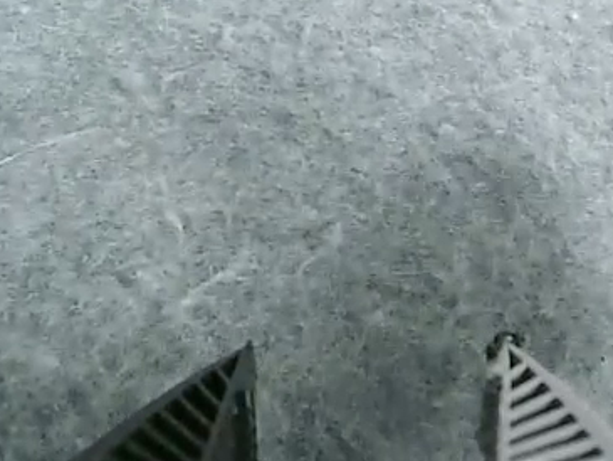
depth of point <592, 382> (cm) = 22.8
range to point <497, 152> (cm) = 27.5
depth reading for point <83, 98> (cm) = 23.3
